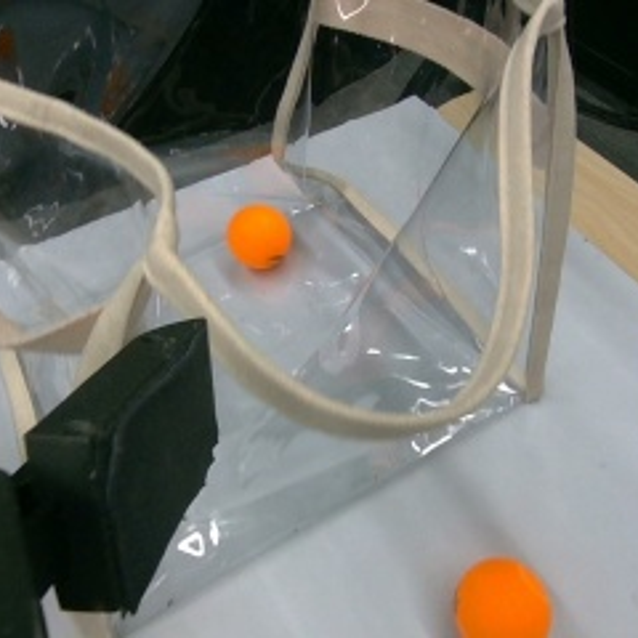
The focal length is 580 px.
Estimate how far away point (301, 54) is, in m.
0.330
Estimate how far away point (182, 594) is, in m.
0.264
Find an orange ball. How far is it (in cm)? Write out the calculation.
Pixel: (501, 610)
Edges: (455, 598), (546, 598)
Size in the image = 546 − 455 = 91 px
True size ≈ 3.6 cm
Depth = focal length × true size ÷ size in the image = 580 × 3.6 ÷ 91 = 22.9 cm
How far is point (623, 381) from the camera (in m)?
0.329
